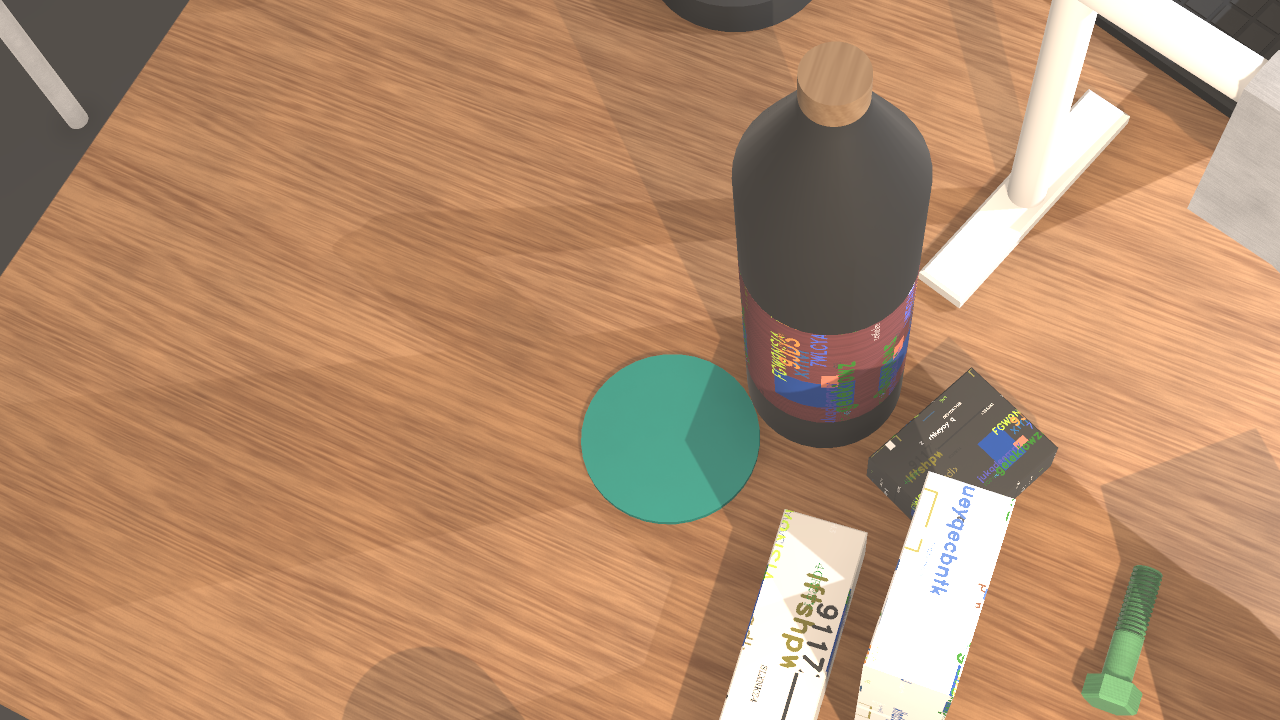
[INFO] the bottle seen at (829, 250) or the bolt seen at (1125, 648) farther away: The bolt
[INFO] the coaster seen at (670, 439) or the point at (950, 492) farther away: The coaster seen at (670, 439)
[INFO] the point at (510, 612) or the box seen at (933, 602) farther away: The point at (510, 612)
[INFO] the point at (338, 2) or the point at (1041, 701) farther away: The point at (338, 2)
[INFO] depth of the point at (1265, 620): 85.5cm
[INFO] the bottle seen at (829, 250) / the bolt seen at (1125, 648) distance: 29.1cm
[INFO] sensor-to-point at (813, 614) distance: 83.6cm
